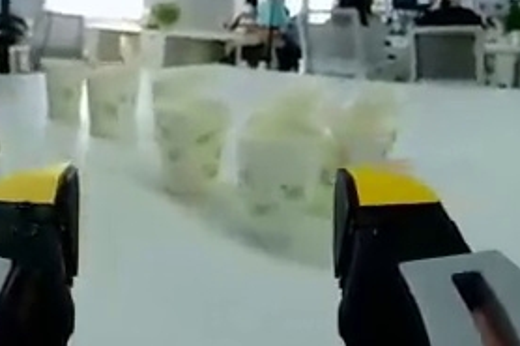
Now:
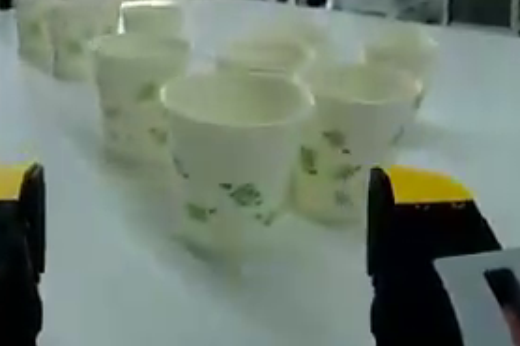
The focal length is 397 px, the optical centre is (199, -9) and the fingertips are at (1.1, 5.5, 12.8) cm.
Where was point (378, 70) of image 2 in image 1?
[352, 119]
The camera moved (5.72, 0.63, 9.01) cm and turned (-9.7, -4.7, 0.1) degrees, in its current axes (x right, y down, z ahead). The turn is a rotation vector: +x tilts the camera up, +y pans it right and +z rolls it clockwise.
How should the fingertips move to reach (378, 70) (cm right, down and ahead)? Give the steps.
Match in image 1: (352, 119)
Lens distortion: too large to triangulate
Depth by eye ~ 22.6 cm
Right of the camera ~ 11.2 cm
Down from the camera ~ 4.9 cm
From the fingertips = (right, down, depth) - fingertips = (11.2, 4.9, 22.6) - (1.1, 5.5, 12.8) = (10.1, -0.6, 9.8) cm
Between the fingers? no
